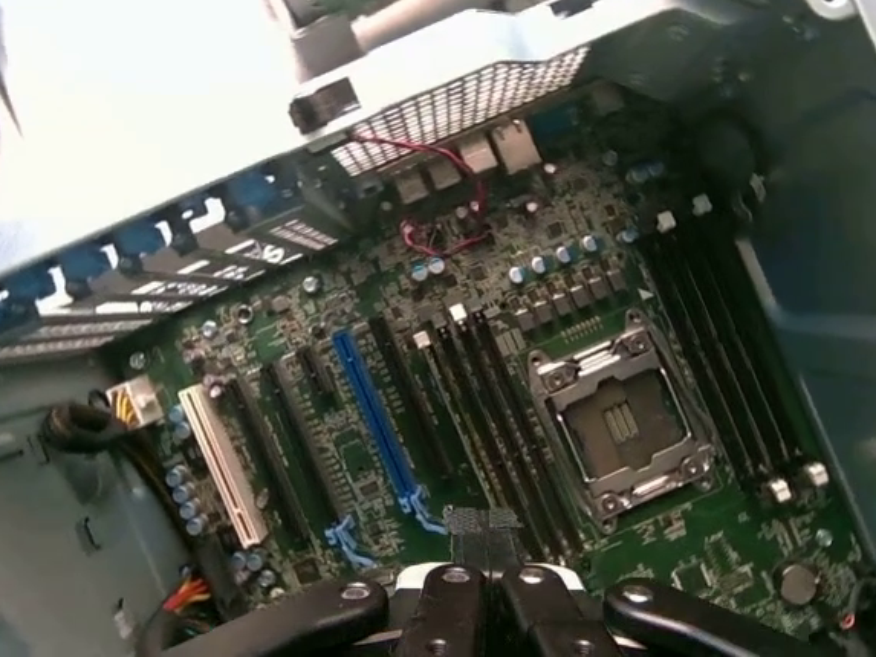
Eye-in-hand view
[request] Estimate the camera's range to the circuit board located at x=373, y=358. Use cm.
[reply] 32
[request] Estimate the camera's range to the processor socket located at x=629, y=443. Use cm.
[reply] 31
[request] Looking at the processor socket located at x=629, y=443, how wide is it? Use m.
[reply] 0.07
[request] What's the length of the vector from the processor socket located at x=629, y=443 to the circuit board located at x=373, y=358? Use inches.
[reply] 6
